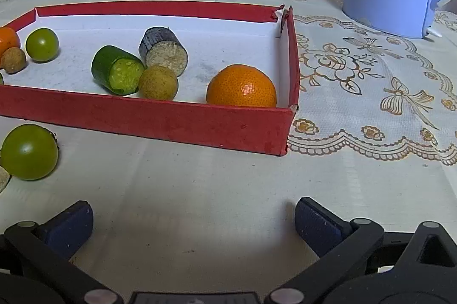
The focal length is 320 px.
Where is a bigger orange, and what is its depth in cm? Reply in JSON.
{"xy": [241, 86], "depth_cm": 18.2}
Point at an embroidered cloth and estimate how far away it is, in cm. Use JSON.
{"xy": [389, 100], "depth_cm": 24.1}
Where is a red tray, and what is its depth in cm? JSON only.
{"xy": [129, 115], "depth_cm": 19.2}
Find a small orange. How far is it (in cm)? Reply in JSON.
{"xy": [0, 46], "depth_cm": 27.5}
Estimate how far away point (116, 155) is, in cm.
19.5
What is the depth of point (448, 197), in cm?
15.4
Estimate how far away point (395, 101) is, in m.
0.24
